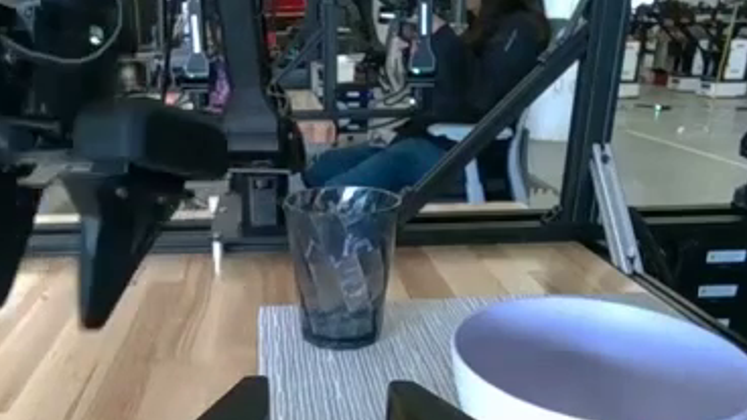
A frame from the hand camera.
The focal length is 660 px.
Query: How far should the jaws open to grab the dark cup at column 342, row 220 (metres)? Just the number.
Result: 0.076
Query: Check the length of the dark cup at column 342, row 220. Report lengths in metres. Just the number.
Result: 0.133
